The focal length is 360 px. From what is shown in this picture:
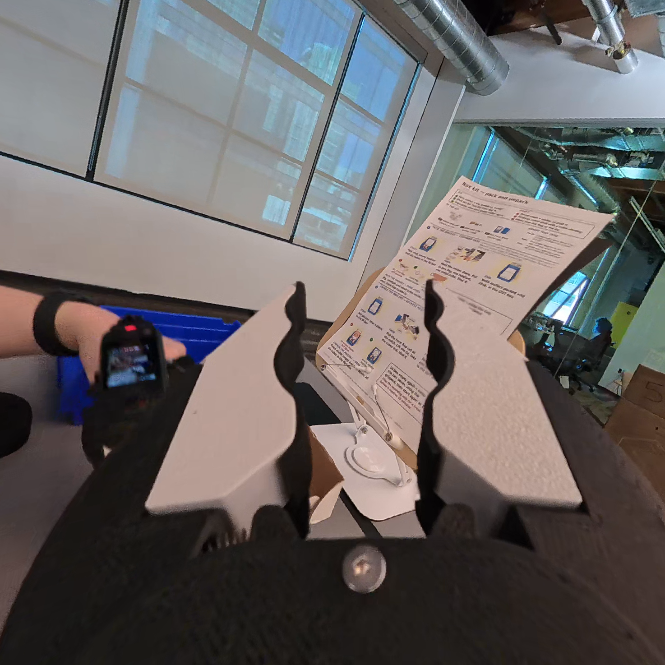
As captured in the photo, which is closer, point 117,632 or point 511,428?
point 117,632

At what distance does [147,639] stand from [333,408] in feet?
2.563

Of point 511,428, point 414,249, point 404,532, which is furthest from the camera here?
point 414,249

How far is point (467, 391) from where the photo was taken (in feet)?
0.267

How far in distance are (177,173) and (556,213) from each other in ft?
9.585

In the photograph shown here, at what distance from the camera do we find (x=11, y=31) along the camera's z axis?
7.029 ft

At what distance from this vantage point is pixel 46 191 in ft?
8.165

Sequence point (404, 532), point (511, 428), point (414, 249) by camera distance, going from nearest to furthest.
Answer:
point (511, 428) < point (404, 532) < point (414, 249)

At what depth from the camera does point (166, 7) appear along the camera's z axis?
7.808ft

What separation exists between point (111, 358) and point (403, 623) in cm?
31.9

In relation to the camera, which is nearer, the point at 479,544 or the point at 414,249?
the point at 479,544

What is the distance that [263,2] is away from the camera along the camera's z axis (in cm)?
259.1

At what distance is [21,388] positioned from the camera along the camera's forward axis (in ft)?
1.914

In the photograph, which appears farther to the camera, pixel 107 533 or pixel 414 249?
pixel 414 249

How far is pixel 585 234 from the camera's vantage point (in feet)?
1.537

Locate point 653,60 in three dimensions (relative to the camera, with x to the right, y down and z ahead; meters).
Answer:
(2.097, -1.768, 2.050)

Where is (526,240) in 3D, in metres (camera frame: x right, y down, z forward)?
(0.300, -0.141, 0.517)

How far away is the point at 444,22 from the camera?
97.89 inches

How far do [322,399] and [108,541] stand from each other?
0.789 metres

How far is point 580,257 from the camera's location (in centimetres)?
46.2

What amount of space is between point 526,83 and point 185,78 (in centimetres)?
264.6

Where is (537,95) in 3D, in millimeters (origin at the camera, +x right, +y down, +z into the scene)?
(1671, -1909, 2665)

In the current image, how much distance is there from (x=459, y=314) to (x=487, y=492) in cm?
5.7
